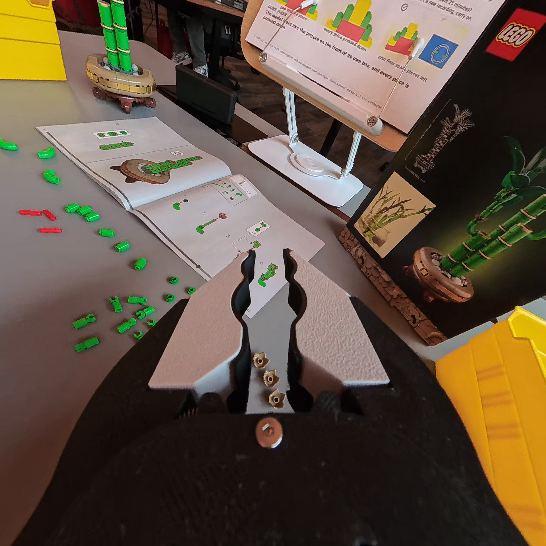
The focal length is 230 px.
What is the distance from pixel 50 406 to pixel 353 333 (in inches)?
7.83

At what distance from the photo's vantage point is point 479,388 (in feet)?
0.647

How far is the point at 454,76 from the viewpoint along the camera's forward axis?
0.208m

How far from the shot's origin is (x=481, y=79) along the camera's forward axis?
0.194 metres

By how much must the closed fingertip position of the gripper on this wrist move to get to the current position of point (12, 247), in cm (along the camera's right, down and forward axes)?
(-23.0, -1.0, 5.1)

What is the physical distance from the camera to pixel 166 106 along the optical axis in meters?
0.458

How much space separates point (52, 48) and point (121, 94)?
115mm

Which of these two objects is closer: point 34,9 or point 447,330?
point 447,330

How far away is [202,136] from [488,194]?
1.436ft

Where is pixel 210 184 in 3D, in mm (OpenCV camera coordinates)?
(-91, -129, 333)

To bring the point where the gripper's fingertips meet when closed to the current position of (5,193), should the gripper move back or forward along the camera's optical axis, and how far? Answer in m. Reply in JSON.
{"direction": "forward", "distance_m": 0.081}

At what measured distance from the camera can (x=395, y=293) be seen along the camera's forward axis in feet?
0.967

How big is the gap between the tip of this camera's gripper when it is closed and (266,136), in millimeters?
465

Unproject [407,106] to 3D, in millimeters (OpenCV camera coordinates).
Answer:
(168, -209, 287)

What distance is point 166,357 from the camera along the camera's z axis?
7.1cm

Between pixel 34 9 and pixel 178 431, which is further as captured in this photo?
pixel 34 9

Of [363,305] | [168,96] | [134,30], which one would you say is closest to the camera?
[363,305]

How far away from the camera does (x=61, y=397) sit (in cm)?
15.4

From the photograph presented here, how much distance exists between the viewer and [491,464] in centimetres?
16.0

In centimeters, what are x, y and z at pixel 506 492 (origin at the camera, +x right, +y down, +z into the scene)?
(14.8, 13.9, 14.5)

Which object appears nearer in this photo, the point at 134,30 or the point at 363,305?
the point at 363,305

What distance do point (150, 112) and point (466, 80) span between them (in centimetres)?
47.3

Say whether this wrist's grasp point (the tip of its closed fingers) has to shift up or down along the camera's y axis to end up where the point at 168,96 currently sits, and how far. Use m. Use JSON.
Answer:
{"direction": "up", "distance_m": 0.371}

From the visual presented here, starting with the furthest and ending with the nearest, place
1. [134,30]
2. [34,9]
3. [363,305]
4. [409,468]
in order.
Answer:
[134,30] > [34,9] > [363,305] > [409,468]

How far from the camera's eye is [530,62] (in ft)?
0.563

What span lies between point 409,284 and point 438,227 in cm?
7.2

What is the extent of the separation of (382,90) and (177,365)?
15.16 inches
